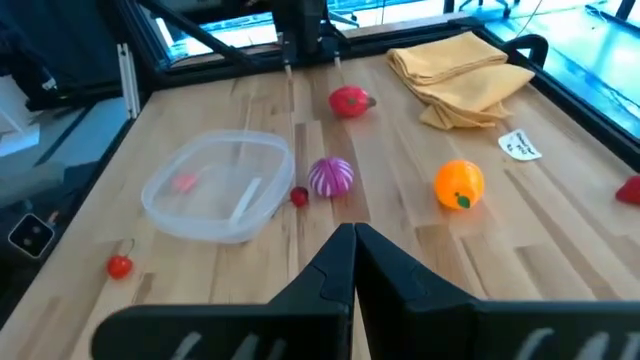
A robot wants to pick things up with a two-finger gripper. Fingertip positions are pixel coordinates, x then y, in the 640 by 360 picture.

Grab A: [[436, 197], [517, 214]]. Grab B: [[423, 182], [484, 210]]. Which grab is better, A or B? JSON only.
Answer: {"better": "B", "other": "slips"}

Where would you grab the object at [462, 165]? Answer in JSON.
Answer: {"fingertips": [[421, 186], [494, 198]]}

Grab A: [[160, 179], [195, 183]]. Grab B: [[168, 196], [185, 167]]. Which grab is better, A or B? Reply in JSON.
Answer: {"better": "A", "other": "too_narrow"}

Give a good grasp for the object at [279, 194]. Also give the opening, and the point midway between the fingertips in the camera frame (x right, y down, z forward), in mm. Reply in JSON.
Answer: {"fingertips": [[146, 223], [171, 212]], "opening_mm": 31, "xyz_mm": [-205, 46, 398]}

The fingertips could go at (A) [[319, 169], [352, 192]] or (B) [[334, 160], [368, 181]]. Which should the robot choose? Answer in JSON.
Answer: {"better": "A", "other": "slips"}

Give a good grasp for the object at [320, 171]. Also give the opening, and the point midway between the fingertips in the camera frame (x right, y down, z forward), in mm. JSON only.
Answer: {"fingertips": [[306, 196], [358, 173]], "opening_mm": 77, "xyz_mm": [9, 5, 420]}

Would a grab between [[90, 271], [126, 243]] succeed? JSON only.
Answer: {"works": false, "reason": "misses"}

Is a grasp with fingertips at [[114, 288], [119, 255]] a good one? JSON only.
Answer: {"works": true}

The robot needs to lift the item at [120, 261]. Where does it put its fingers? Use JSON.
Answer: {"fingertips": [[102, 285], [139, 255]]}

